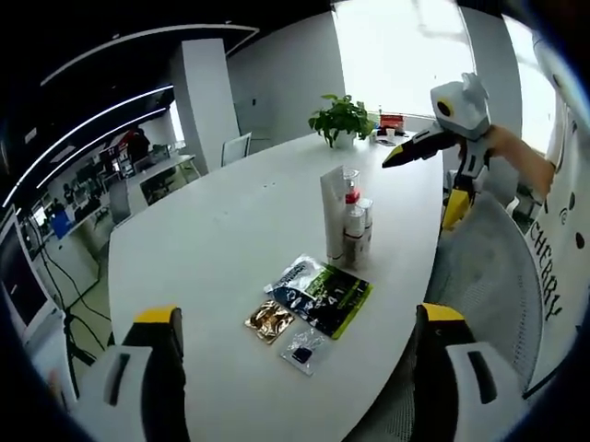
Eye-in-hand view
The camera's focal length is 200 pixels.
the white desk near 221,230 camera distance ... 521 mm
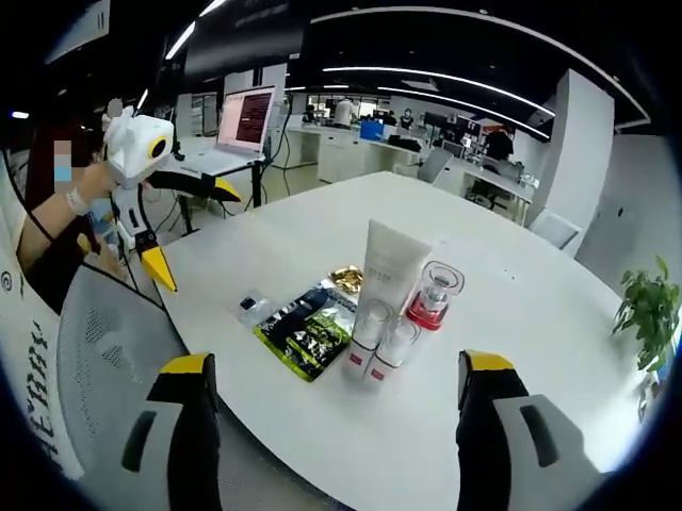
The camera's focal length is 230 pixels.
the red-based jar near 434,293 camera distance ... 179 mm
